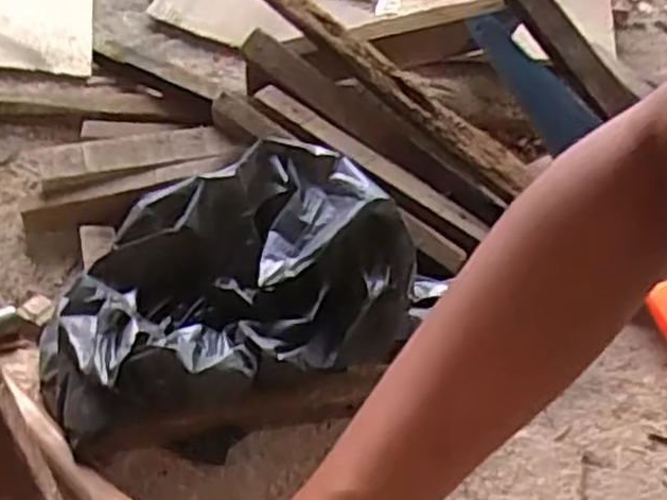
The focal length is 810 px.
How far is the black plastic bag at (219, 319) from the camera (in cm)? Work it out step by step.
Opposite edges: (42, 400), (407, 226)
True size: about 30.1 cm
Apparent size = sqrt((407 - 42)^2 + (400 - 226)^2) = 404 px
Distance = focal length * true size / apparent size = 810 * 30.1 / 404 = 60.3 cm
